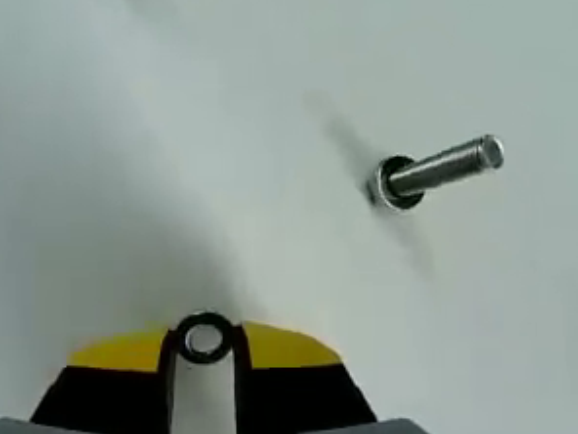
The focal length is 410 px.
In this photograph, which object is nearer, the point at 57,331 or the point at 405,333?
the point at 57,331

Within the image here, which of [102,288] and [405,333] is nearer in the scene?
[102,288]

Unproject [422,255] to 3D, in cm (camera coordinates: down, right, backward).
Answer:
(1.6, 5.4, -16.1)

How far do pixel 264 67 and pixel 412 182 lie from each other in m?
0.070

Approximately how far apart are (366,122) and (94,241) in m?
0.110

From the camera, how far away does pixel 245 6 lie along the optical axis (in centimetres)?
14.8

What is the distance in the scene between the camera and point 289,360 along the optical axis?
0.306 feet

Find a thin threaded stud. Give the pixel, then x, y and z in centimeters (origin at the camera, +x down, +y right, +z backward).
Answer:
[436, 171], at (-1.2, 4.4, -11.7)

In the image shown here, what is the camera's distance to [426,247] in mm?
161

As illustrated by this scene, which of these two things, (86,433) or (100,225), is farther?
(100,225)

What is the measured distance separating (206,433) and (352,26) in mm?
170

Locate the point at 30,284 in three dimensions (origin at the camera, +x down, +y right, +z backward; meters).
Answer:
(0.027, -0.088, -0.124)

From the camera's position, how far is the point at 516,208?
175 mm

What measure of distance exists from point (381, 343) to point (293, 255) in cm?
5.1

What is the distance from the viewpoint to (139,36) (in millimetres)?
137

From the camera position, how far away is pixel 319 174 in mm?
151

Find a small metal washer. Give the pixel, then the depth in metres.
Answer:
(204, 341), 0.132 metres

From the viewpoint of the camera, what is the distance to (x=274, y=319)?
144mm

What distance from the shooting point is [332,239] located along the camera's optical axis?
151 mm
